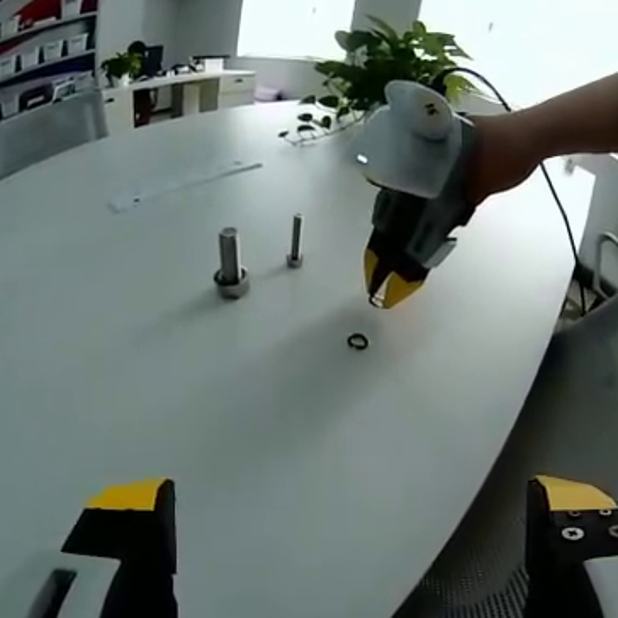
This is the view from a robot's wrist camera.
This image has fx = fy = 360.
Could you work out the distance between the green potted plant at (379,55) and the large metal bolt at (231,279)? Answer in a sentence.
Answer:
My estimate is 29.8 inches.
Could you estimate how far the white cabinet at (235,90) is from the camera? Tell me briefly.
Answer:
Estimated at 103.7 inches.
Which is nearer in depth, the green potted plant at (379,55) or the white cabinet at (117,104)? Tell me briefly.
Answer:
Going with the green potted plant.
